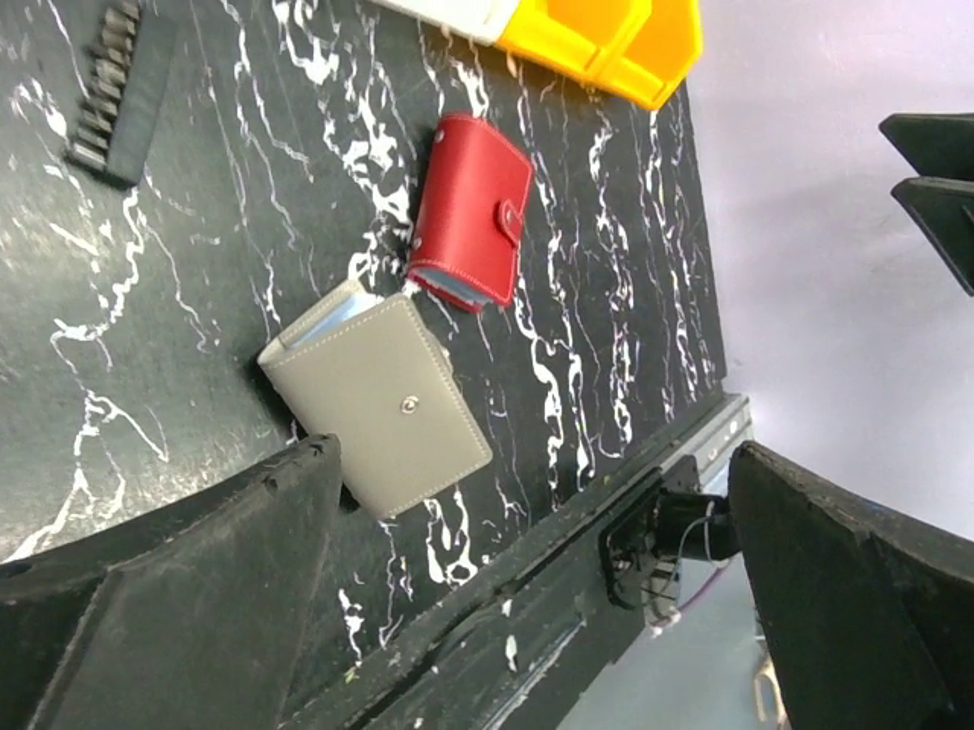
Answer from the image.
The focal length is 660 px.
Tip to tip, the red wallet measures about 4 in.
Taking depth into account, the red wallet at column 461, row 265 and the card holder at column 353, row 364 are 4 in apart.
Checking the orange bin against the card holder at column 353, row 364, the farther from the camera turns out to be the orange bin.
